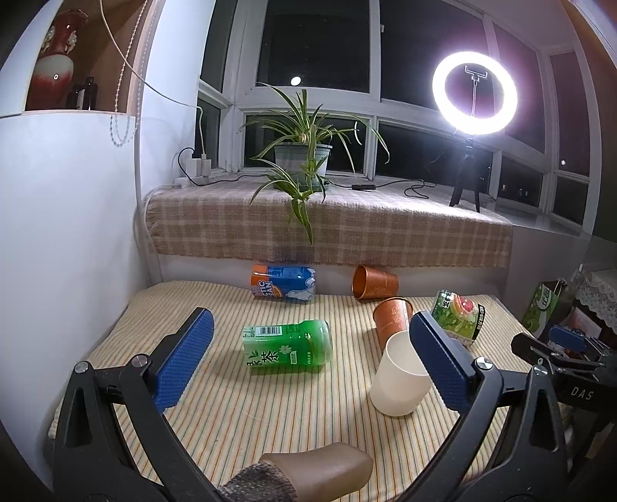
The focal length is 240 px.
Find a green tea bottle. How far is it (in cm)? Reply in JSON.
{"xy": [287, 347], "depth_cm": 28.5}
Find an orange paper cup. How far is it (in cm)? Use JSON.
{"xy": [390, 318], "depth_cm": 34.1}
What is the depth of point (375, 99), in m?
1.020
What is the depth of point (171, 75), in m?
0.444
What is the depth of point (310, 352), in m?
0.284
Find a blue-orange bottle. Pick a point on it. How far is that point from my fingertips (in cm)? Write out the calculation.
Where the fingertips would meet: pixel (308, 306), depth ≈ 13.1 cm
Blue-orange bottle: pixel (283, 284), depth ≈ 44.2 cm
Forward = object depth − fingertip depth = 44.2 − 13.1 = 31.1 cm
Right of the fingertips ≈ -4.7 cm
Down from the fingertips ≈ 3.9 cm
Distance = √(forward² + right² + down²) = √(31.1² + (-4.7)² + 3.9²) = 31.7 cm
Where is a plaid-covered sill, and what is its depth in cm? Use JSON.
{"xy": [328, 224], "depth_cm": 46.9}
